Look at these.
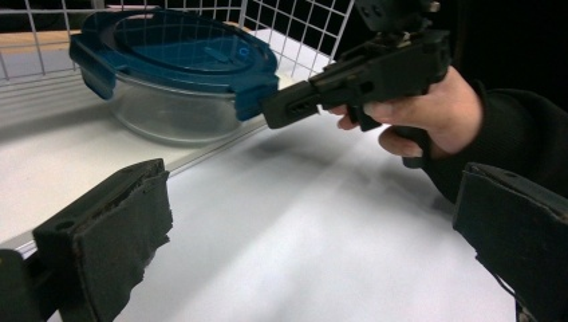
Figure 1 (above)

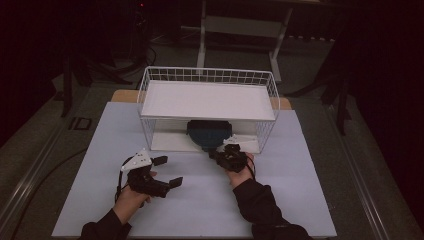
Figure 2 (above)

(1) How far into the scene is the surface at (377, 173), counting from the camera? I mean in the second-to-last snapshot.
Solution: I'd say 0.314 meters.
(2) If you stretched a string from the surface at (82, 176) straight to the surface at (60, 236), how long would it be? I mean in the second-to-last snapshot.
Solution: approx 0.167 meters
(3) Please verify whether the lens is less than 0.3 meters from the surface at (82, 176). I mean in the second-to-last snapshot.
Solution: yes
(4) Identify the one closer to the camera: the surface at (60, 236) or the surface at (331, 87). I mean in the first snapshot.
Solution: Should be the surface at (60, 236).
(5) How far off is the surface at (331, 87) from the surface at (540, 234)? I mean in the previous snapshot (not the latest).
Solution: I get 0.159 meters.
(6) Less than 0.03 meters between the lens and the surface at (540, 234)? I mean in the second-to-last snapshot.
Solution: no
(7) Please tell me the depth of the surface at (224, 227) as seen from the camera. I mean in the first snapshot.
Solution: I'd estimate 0.208 meters.
